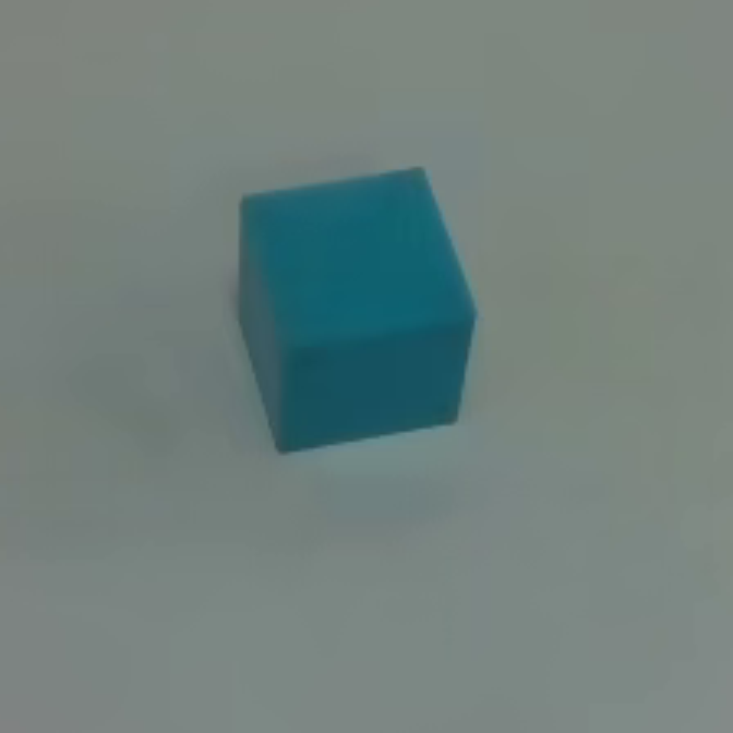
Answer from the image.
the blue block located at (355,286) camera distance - 41 centimeters
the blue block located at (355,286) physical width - 5 centimeters
